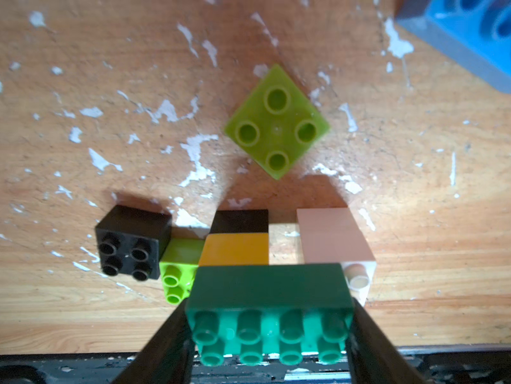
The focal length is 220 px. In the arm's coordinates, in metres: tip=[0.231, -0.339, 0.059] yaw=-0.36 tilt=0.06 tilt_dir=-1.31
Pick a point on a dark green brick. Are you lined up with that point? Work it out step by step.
Dark green brick: pixel (269, 286)
Where the gripper would land: (267, 307)
Offset right in the image ≈ 0.001 m
Offset up in the image ≈ 0.018 m
Image right, in the arm's axes = (cos(yaw), sin(yaw)) = (cos(-0.36), sin(-0.36)) = (0.936, -0.352)
Image up, in the arm's axes = (-sin(yaw), cos(yaw)) = (0.352, 0.936)
Move = offset right × image right + offset up × image up = 0.001 × (0.936, -0.352) + 0.018 × (0.352, 0.936) = (0.007, 0.016) m
New position = tip + move = (0.231, -0.339) + (0.007, 0.016) = (0.238, -0.323) m
Length of the move = √(0.007² + 0.016²) = 0.017 m
Lined up (within 0.02 m)? 0.017 < 0.02, so yes
